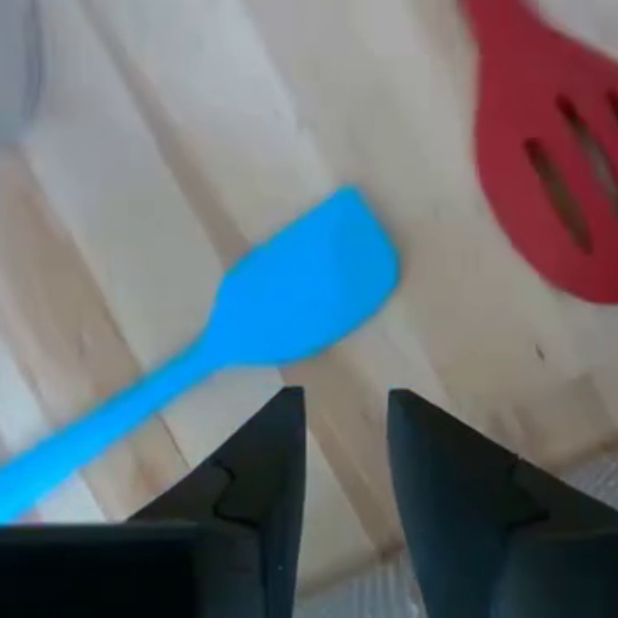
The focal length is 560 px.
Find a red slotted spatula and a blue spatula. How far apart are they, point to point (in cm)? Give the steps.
Red slotted spatula: at (586, 172), depth ≈ 15.8 cm
Blue spatula: at (256, 309), depth ≈ 18.5 cm
Gap across the image ≈ 10.4 cm
Depth gap = 18.5 - 15.8 = 2.7 cm
Total distance = √(gap across the image² + depth gap²) = √(10.4² + 2.7²) = 10.7 cm
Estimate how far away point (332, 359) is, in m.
0.185
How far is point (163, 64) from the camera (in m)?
0.179
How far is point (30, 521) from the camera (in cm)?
20.8
